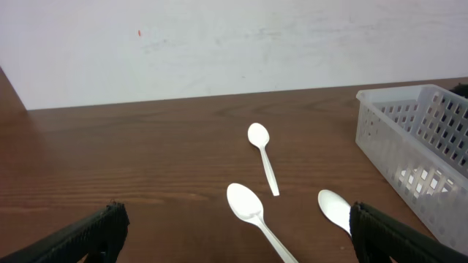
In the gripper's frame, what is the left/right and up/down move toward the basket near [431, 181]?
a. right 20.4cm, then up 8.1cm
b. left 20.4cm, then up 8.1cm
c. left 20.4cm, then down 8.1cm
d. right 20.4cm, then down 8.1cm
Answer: d
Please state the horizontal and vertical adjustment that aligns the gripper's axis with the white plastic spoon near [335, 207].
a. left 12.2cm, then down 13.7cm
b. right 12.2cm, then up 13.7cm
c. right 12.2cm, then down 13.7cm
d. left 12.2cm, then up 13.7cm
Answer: c
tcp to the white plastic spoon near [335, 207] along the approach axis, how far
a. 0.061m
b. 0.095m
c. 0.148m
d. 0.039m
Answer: c
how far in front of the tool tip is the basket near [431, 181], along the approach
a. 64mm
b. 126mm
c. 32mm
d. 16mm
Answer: b
